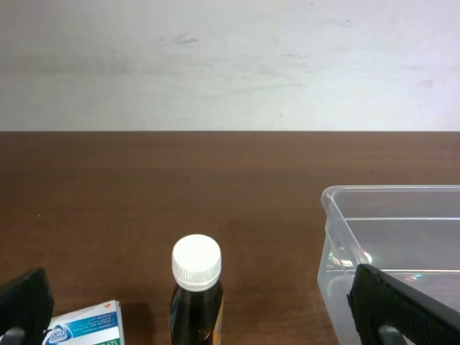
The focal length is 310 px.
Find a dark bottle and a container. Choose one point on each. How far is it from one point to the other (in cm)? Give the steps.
Dark bottle: at (195, 311), depth: about 18.8 cm
Container: at (427, 231), depth: about 28.4 cm
Gap across the image: about 21.4 cm
Depth gap = 28.4 - 18.8 = 9.6 cm
Total distance = sqrt(gap across the image^2 + depth gap^2) = sqrt(21.4^2 + 9.6^2) = 23.5 cm
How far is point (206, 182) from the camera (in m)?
0.46
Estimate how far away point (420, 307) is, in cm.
6.7
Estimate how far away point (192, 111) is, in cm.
60.7
